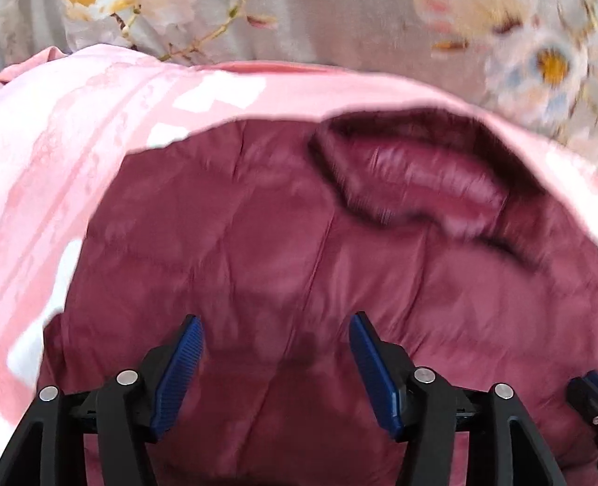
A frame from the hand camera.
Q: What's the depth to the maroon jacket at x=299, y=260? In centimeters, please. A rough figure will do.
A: 18
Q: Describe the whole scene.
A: A dark red garment or piece of cloth, with seams and a raised, collar-like fold, lies spread out on a pink and white surface. Behind it is greyish fabric printed with flowers. Black gripper fingers with blue pads reach in from the bottom edge.
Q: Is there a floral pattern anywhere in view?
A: Yes, along the top.
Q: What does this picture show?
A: It shows black and blue gripper fingers in front of a dark red, jacket-like piece of fabric laid on pink and white cloth.
